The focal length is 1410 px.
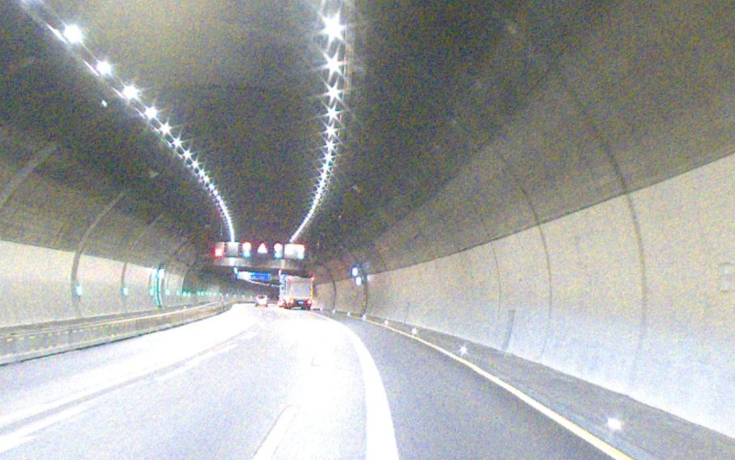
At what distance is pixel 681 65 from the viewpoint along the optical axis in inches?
620

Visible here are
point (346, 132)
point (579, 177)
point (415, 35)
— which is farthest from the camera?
point (346, 132)

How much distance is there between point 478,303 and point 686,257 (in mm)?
29178

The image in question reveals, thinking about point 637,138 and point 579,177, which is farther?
point 579,177

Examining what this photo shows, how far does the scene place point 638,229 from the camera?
21.5m

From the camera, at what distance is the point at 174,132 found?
57.7 metres

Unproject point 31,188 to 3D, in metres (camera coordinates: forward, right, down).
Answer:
(50.38, -11.84, -1.38)

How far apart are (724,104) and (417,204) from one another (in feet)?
135

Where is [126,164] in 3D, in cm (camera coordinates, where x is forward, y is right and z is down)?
(6045, -1018, -263)

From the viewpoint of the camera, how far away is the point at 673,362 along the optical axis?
19184 millimetres

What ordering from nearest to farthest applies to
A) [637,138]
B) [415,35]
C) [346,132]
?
[637,138], [415,35], [346,132]

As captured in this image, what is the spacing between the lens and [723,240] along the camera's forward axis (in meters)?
16.7

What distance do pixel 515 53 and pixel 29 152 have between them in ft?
86.5

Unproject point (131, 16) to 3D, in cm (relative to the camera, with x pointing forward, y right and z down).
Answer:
(3537, -583, -503)

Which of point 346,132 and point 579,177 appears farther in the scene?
point 346,132

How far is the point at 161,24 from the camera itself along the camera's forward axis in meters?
36.7

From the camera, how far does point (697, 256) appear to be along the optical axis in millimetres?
18002

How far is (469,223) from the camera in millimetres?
44541

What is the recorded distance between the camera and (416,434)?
1578cm

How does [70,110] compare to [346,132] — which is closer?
[70,110]

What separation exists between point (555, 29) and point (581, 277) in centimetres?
869

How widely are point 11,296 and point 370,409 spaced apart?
36655 millimetres

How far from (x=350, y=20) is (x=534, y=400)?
11.5 meters
